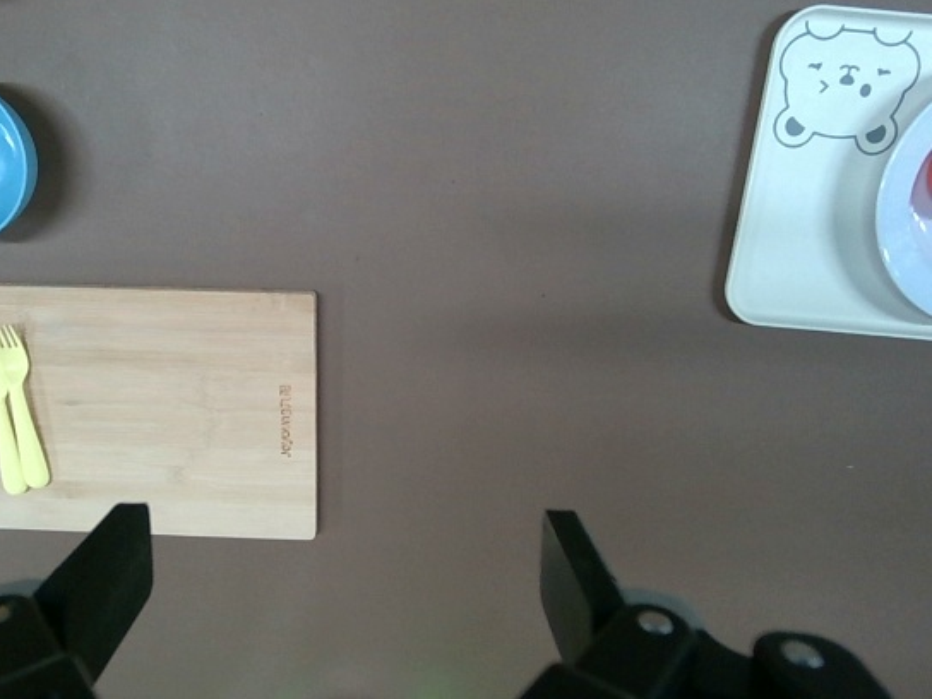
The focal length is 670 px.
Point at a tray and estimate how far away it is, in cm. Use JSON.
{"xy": [850, 69], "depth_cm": 54.4}
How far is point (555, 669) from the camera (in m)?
0.09
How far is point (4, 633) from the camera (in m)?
0.10
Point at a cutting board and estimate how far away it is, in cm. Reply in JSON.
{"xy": [172, 398], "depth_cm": 60.0}
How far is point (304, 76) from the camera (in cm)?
55.2
